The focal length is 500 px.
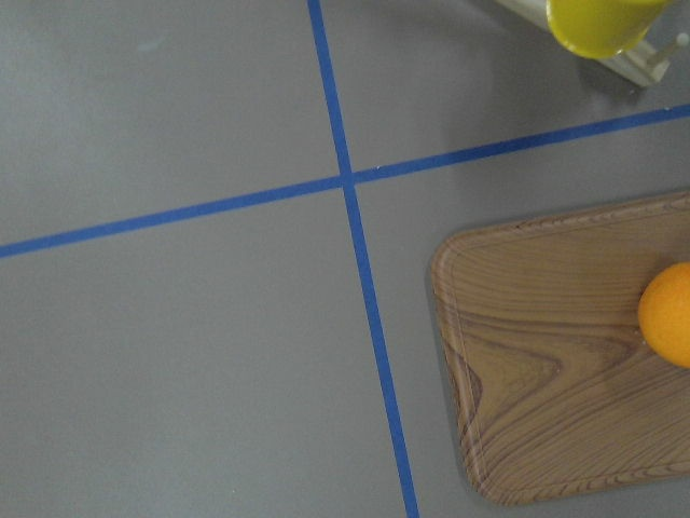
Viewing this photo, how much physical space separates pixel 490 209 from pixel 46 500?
448mm

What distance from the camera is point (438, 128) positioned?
41.3 centimetres

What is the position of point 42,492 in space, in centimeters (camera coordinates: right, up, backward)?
(-25.9, -19.8, -42.6)

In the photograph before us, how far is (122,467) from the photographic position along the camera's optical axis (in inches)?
16.66

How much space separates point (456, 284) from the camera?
0.397m

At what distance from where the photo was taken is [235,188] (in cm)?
41.9

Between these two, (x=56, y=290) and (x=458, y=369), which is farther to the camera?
(x=56, y=290)

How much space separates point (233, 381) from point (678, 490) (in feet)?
1.230

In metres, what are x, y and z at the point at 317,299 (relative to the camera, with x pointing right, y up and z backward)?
(-0.023, -0.032, -0.417)

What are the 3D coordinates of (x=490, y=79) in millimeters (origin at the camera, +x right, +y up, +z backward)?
(119, 149, -411)

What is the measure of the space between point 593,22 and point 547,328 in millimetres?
220

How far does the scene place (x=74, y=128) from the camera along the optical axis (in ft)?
1.393

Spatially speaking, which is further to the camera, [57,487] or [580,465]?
[57,487]

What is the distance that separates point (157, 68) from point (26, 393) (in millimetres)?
299

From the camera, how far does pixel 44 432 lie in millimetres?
426

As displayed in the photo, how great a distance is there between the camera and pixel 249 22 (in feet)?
1.374

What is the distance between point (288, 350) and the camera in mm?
417

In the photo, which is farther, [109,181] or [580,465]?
[109,181]

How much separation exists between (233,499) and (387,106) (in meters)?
0.352

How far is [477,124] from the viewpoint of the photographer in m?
0.412

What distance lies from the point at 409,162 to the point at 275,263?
139 millimetres
